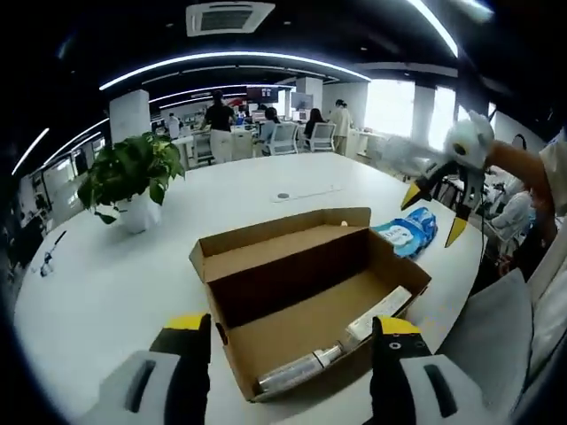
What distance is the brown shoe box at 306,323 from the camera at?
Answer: ~26.2 cm
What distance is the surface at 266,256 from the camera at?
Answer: ~27.9 cm
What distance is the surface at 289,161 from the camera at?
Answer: ~100.1 cm
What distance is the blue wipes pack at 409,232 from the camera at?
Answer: ~39.9 cm
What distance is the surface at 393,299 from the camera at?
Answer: ~22.5 cm
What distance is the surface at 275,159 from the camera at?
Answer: ~103.2 cm
